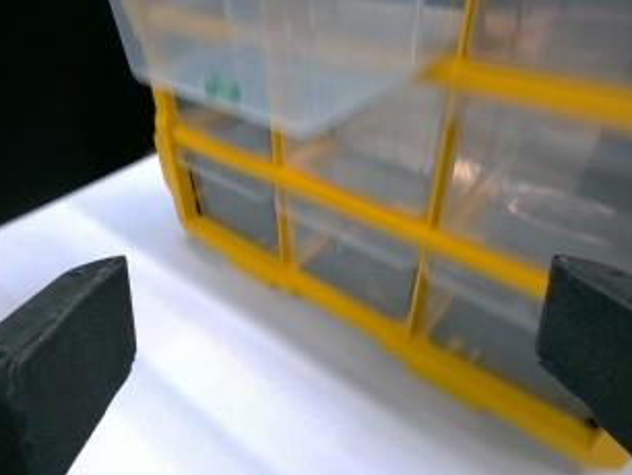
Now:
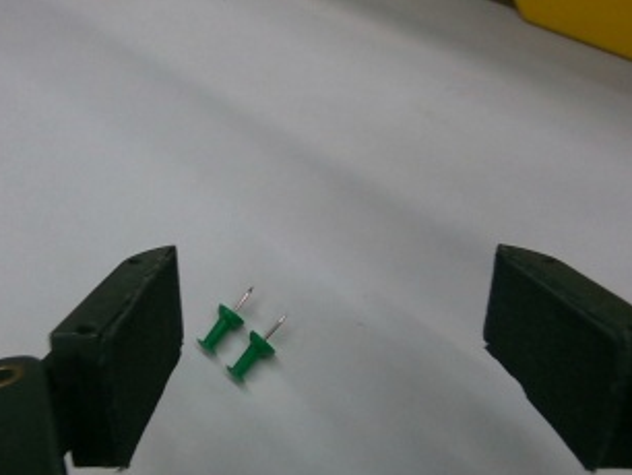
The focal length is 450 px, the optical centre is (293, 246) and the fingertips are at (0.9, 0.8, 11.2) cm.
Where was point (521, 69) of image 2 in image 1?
[407, 411]
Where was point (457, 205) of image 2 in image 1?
out of view
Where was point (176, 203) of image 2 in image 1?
out of view
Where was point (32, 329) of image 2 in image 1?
out of view
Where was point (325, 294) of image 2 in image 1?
out of view
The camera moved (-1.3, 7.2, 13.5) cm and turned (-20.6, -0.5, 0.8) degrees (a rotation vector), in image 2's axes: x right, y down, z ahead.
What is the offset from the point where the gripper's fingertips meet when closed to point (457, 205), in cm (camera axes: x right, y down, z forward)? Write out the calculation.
In image 1: out of view, so can't triangulate
Depth ≈ 14.8 cm
Right of the camera = (x - centre x) · depth / focal length = (457 - 293) · 14.8 / 450 = 5.4 cm
Down from the camera = (y - centre y) · depth / focal length = (205 - 246) · 14.8 / 450 = -1.3 cm
From the fingertips = (right, down, depth) - fingertips = (5.4, -1.3, 14.8) - (0.9, 0.8, 11.2) = (4.5, -2.1, 3.6) cm
Between the fingers? no
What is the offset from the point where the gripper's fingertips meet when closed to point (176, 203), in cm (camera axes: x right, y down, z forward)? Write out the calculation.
In image 1: out of view, so can't triangulate
Depth ≈ 15.6 cm
Right of the camera = (x - centre x) · depth / focal length = (176 - 293) · 15.6 / 450 = -4.1 cm
Down from the camera = (y - centre y) · depth / focal length = (203 - 246) · 15.6 / 450 = -1.5 cm
From the fingertips = (right, down, depth) - fingertips = (-4.1, -1.5, 15.6) - (0.9, 0.8, 11.2) = (-5.0, -2.3, 4.4) cm
Between the fingers? no
